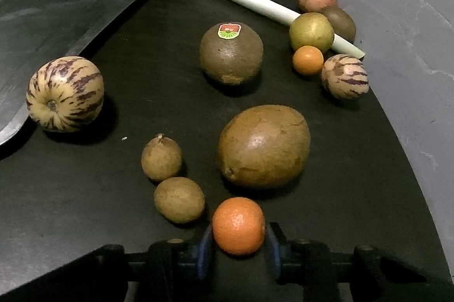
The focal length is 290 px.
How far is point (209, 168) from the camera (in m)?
0.205
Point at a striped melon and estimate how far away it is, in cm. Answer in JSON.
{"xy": [65, 94], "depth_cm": 14.5}
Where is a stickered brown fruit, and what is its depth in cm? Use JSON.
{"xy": [230, 53], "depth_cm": 22.6}
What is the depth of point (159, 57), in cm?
25.2
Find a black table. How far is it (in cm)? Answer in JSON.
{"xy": [41, 201], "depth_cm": 14.9}
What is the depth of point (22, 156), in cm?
15.8
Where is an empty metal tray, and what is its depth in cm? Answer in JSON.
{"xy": [2, 45], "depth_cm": 19.9}
